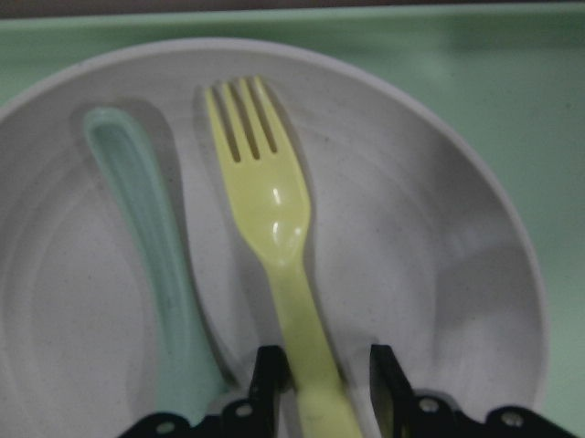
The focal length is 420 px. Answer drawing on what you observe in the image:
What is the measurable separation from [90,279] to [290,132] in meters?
0.086

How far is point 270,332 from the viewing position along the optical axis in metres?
0.153

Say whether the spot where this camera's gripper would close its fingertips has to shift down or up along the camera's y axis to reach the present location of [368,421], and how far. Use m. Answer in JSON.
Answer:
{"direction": "down", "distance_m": 0.019}

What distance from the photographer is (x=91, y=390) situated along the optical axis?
0.156 metres

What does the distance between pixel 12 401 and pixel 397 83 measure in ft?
0.573

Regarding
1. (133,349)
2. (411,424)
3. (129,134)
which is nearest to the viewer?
(411,424)

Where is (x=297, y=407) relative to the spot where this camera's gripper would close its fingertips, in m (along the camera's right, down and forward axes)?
(-0.011, 0.010, -0.006)

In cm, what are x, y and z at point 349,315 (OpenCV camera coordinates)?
(2.0, 3.4, 15.3)

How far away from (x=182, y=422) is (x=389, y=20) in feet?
0.433

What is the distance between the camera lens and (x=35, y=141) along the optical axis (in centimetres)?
12.6

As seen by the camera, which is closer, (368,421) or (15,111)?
(15,111)

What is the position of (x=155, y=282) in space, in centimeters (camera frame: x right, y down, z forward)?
(-4.7, 2.1, 14.5)

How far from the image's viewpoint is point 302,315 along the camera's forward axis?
14.7cm

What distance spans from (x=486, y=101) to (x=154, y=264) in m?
0.124

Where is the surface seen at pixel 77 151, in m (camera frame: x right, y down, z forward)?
(-0.068, -0.022, 0.133)

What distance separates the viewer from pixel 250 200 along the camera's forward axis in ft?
0.446

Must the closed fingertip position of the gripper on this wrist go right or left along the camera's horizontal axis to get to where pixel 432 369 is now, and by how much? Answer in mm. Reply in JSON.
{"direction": "right", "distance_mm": 39}

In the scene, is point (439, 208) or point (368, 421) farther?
point (368, 421)

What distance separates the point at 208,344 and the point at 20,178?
0.270 feet

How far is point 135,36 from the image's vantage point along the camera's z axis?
0.133m

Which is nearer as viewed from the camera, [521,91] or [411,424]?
[411,424]

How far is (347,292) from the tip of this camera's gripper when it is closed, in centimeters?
3.4

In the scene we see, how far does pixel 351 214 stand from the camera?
5.71 inches

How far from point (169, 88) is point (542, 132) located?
12.3 centimetres

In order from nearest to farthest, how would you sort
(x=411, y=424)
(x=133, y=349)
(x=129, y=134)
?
1. (x=411, y=424)
2. (x=129, y=134)
3. (x=133, y=349)

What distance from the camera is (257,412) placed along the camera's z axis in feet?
0.366

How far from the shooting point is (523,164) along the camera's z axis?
146 millimetres
